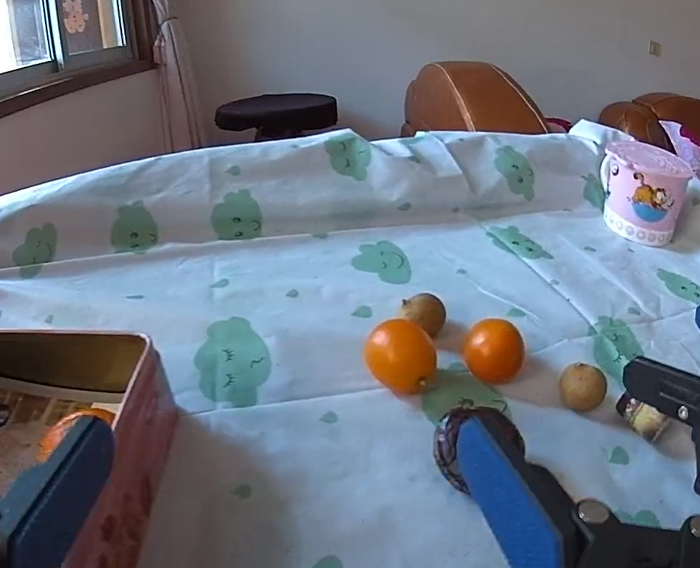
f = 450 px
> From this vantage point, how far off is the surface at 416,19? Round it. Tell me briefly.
The depth is 2.10 m.
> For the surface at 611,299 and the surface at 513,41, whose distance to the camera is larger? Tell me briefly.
The surface at 513,41, I'd say.
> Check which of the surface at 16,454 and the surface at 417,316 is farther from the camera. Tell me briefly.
Probably the surface at 417,316.
